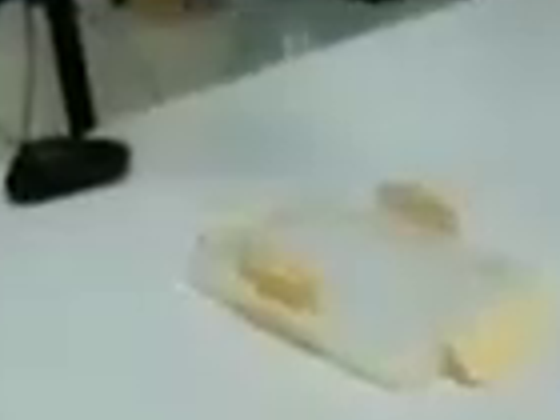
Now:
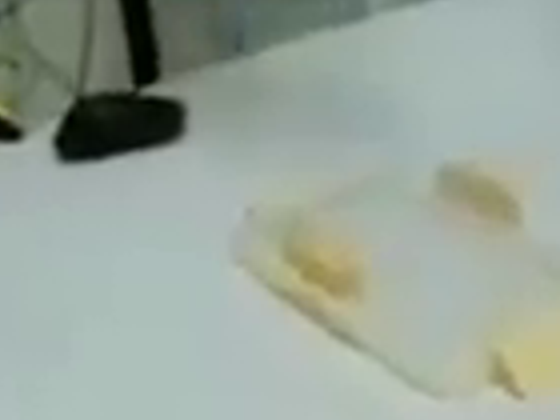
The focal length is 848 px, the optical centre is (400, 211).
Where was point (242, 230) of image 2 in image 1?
[195, 254]
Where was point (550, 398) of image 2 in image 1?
[501, 387]
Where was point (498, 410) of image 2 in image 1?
[449, 398]
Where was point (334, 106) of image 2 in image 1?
[271, 139]
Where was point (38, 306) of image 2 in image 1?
[3, 336]
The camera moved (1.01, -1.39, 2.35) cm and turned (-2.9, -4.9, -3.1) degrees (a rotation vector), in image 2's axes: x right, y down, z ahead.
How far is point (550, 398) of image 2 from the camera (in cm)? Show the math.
Match in image 1: (501, 387)
Lens distortion: small
Corrected for the turn = (501, 387) rotated by (2.9, 4.9, 3.1) degrees = (566, 352)
Shift in y = 352 - 398 = -46 px
Pixels from centre = 352 - 211 = 141 px
Depth = (focal length · move down - pixels from centre · move ahead) / shift = (848 · (-1.39) - 141 · 2.35) / (-46) = (-1178.72 - 331.35) / (-46) = -1510.07 / (-46) = 32.8 cm
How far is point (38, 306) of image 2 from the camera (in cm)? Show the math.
Match in image 1: (3, 336)
Lens distortion: too large to triangulate
Estimated depth ≈ 40.4 cm
